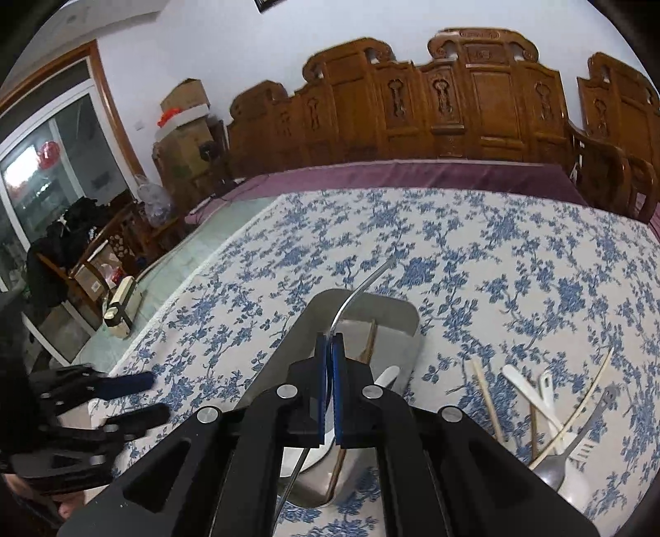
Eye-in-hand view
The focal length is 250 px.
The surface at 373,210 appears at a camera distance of 52 centimeters.
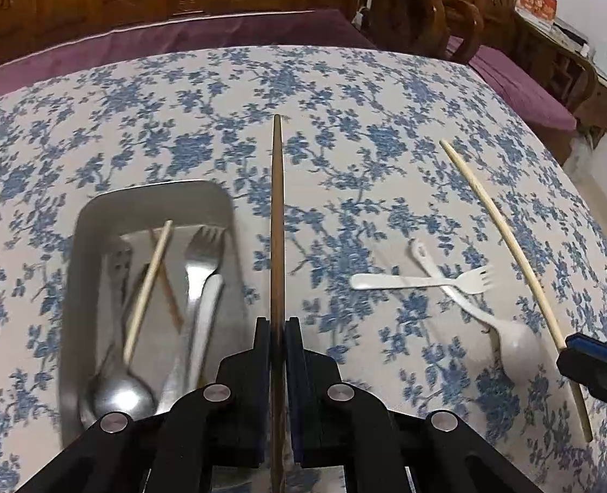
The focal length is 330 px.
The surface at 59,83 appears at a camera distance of 41 centimeters.
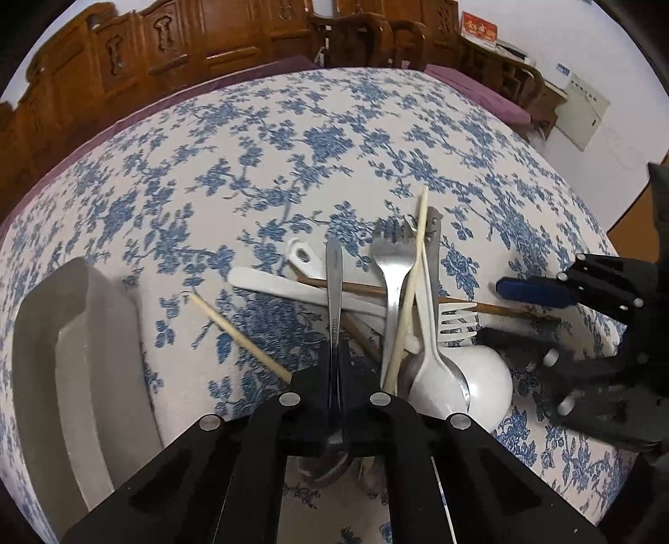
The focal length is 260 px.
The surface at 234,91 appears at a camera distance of 32 centimeters.
